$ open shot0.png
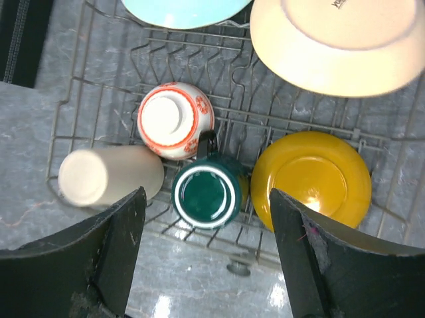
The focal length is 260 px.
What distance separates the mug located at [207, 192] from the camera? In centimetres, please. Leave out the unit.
29.0
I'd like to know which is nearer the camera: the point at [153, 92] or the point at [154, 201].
point at [153, 92]
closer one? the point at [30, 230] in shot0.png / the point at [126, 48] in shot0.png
point at [126, 48] in shot0.png
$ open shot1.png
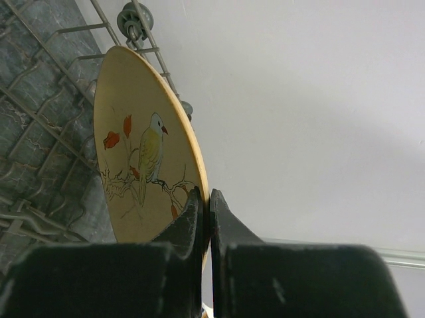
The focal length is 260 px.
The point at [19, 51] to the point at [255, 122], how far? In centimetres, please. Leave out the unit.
28.3
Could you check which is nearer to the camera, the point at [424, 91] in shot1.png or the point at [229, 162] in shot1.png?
point at [424, 91] in shot1.png
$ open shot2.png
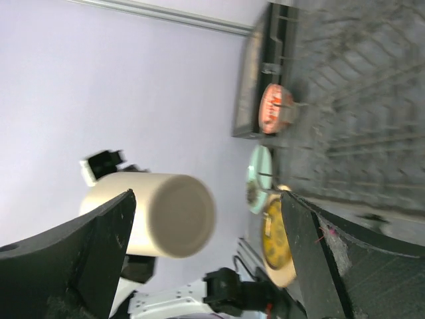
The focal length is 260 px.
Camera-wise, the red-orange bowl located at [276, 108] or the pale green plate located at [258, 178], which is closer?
red-orange bowl
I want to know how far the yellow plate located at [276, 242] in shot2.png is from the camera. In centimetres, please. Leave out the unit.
57.8
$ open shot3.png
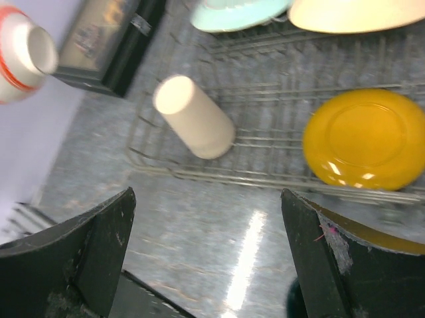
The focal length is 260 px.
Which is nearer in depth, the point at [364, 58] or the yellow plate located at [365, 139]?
yellow plate located at [365, 139]
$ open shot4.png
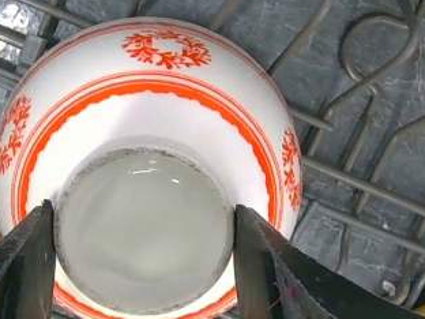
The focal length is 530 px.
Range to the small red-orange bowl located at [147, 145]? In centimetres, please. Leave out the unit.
13.8
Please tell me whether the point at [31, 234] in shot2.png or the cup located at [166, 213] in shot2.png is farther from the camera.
point at [31, 234] in shot2.png
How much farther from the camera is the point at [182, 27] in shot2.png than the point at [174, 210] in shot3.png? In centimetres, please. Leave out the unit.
42.8
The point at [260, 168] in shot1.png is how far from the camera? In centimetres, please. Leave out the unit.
45.9
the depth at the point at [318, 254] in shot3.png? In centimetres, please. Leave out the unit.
10.0
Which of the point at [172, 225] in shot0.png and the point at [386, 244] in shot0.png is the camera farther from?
point at [172, 225] in shot0.png
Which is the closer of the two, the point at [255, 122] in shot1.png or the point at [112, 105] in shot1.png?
point at [112, 105] in shot1.png
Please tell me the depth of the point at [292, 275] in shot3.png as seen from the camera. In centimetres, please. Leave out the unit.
34.9
